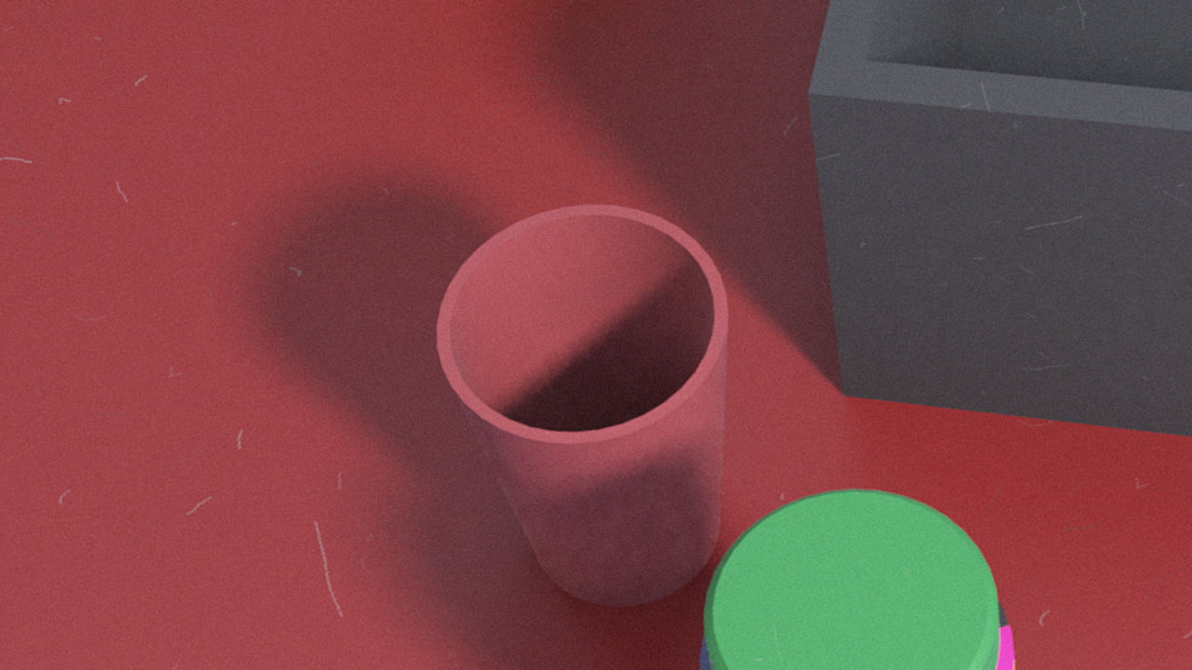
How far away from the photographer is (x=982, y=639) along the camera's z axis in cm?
70.6

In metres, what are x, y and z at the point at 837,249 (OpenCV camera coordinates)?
(0.057, -0.020, 0.846)

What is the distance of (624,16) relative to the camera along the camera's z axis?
97.8cm

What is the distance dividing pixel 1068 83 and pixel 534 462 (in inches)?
5.75

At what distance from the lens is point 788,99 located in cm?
95.4

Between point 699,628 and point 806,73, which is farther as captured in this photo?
point 806,73

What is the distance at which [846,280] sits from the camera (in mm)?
855

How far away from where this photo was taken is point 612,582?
0.857 metres

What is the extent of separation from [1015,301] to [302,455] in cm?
18.7

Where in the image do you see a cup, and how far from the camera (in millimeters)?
[591,362], 867 millimeters

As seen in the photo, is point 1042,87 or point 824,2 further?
point 824,2

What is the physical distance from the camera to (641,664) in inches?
33.81

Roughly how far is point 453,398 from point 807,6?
0.503 feet

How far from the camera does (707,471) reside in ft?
2.741

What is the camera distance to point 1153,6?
95.3 cm

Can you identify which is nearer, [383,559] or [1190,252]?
[1190,252]

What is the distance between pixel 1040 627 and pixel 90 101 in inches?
12.12

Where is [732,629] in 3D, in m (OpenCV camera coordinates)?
(0.027, 0.059, 0.714)
